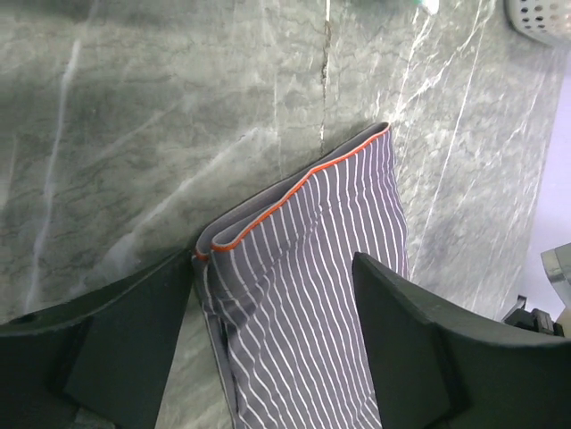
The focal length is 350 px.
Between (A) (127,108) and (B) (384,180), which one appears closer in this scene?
(A) (127,108)

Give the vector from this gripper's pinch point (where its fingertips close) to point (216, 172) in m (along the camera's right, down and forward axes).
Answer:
(-0.024, -0.037, 0.006)

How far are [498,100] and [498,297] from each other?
32.9 cm

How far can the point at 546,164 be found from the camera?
628 millimetres

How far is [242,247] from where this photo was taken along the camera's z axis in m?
0.15

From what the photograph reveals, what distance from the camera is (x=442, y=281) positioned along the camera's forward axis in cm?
37.3

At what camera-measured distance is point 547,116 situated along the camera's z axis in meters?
0.55

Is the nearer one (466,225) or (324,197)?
(324,197)

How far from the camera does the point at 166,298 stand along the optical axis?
0.388ft

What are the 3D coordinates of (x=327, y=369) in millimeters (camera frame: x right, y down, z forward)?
(30, 106, 241)

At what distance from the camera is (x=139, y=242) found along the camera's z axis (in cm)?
13.8

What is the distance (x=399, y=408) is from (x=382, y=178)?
6.38 inches

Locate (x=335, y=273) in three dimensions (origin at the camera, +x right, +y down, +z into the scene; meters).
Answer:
(0.032, 0.035, 0.219)

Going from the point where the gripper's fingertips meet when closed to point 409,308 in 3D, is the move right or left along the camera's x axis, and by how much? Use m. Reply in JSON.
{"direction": "right", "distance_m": 0.037}

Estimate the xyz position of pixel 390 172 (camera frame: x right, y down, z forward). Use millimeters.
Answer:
(71, -29, 235)

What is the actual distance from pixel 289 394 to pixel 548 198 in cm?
66.1

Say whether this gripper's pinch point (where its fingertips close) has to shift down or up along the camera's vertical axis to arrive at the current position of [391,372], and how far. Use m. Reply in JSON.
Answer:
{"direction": "down", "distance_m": 0.025}

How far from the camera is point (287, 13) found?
16.4cm

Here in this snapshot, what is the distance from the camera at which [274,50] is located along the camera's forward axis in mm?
163

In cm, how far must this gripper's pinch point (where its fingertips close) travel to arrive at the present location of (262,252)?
1.7

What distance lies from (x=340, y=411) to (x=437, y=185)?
20.8cm

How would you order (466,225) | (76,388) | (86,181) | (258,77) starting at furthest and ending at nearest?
(466,225)
(258,77)
(86,181)
(76,388)

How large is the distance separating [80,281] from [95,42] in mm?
82

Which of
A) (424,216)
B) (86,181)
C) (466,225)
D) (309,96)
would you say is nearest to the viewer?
(86,181)

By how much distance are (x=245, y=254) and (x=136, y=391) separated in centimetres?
7.0

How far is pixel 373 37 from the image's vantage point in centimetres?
21.1

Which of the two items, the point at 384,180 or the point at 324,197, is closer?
the point at 324,197
